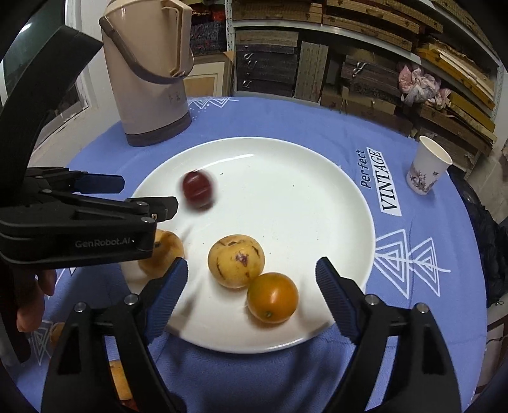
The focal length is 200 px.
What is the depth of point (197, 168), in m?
0.254
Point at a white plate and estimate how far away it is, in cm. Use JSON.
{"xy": [302, 177], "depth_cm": 24.6}
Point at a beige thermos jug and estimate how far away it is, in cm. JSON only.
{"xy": [152, 76], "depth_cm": 23.3}
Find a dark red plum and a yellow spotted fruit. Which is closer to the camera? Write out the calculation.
Dark red plum: at (199, 189), depth ≈ 19.7 cm
Yellow spotted fruit: at (236, 260), depth ≈ 13.6 cm
Compare the depths: 13.6 < 19.7
Closer to the camera: yellow spotted fruit
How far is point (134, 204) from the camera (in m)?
0.089
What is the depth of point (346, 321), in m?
0.069
